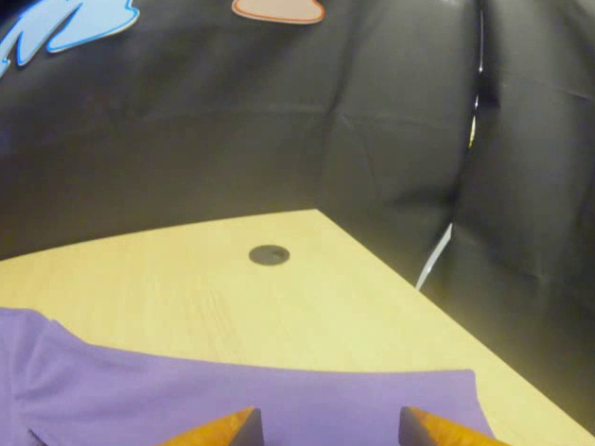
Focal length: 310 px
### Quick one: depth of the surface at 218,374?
Roughly 7.4 in.

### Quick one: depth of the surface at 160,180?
Roughly 17.8 in.

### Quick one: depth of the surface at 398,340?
Roughly 9.3 in.

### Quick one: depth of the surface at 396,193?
Roughly 23.1 in.

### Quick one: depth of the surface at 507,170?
Roughly 18.6 in.

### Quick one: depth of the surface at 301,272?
Roughly 13.1 in.

